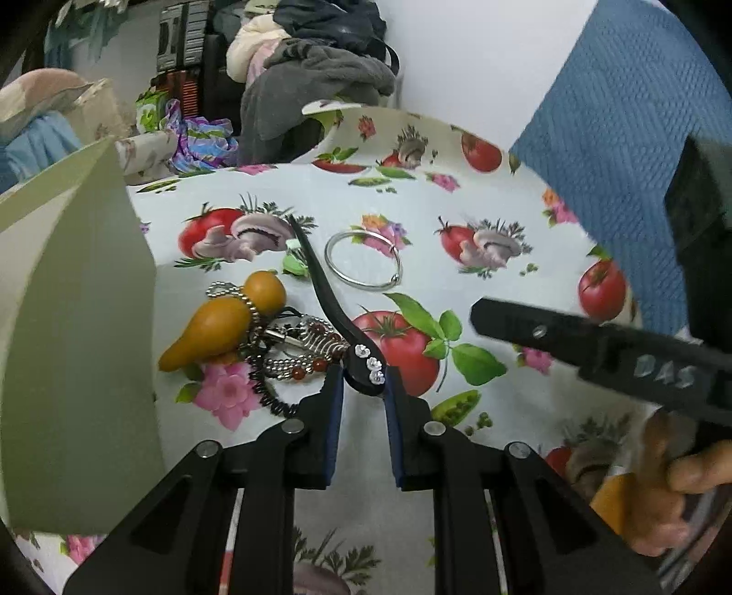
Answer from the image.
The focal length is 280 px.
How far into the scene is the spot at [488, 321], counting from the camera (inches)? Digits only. 4.9
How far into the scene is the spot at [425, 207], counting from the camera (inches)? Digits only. 11.8
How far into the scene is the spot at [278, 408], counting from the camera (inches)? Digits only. 5.4
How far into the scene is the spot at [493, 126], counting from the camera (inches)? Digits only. 17.6
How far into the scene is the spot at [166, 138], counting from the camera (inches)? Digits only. 16.0
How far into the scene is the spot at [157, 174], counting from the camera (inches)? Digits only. 17.4
